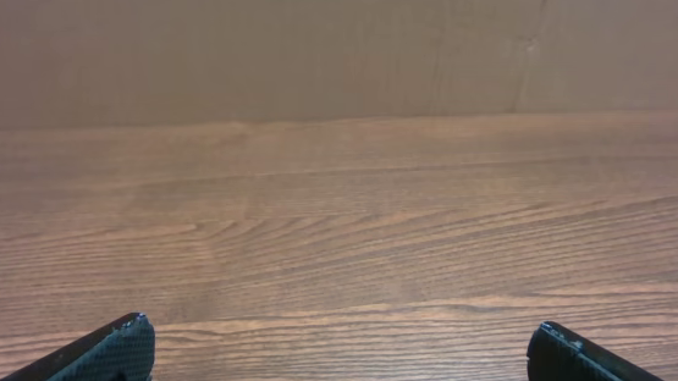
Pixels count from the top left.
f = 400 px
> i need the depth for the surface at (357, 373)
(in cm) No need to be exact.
26 cm.
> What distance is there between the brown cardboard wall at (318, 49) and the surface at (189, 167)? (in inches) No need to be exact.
9 in.
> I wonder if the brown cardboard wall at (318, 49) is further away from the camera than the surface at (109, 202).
Yep.
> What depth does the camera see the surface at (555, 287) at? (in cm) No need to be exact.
33 cm.
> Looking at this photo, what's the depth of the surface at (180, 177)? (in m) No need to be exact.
0.47 m.
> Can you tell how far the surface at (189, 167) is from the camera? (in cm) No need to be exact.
49 cm.
